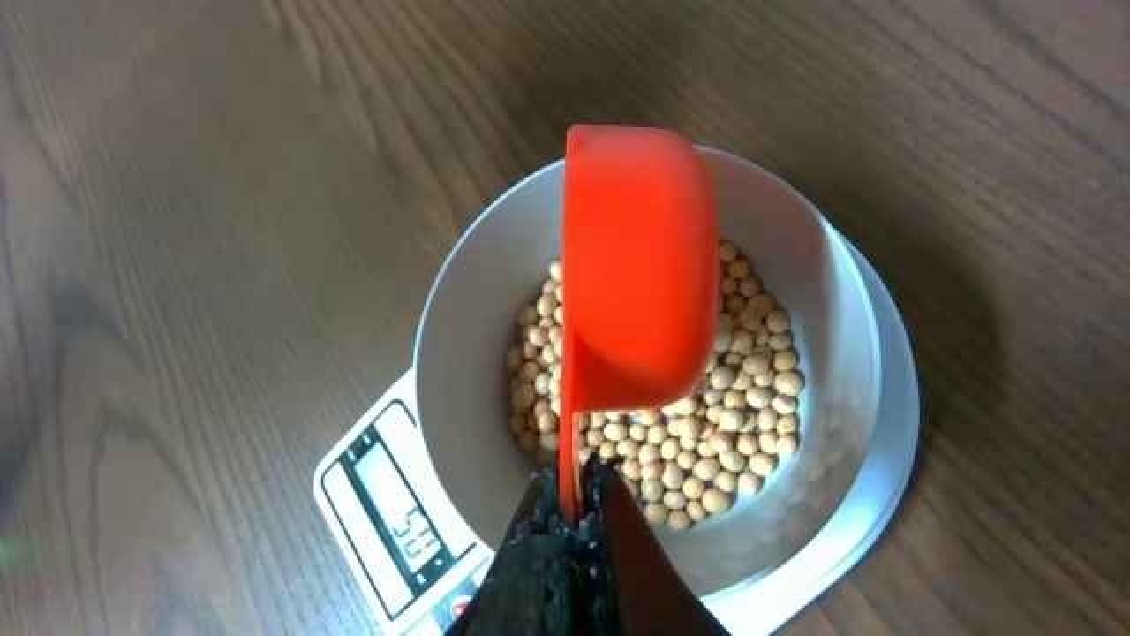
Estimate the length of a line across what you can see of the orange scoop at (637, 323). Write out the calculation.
Physical size ≈ 2.8 cm
Edge pixels: (564, 322), (714, 325)
Size in the image = √((714 - 564)² + (325 - 322)²) = 150 px
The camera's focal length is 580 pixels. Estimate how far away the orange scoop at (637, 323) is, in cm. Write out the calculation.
Depth = focal length × physical size / size in the image = 580 × 2.8 / 150 = 10.8 cm
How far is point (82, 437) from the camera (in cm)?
32.1
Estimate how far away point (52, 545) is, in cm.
30.7
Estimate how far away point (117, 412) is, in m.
0.317
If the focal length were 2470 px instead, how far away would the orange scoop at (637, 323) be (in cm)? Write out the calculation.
Depth = focal length × physical size / size in the image = 2470 × 2.8 / 150 = 46.1 cm
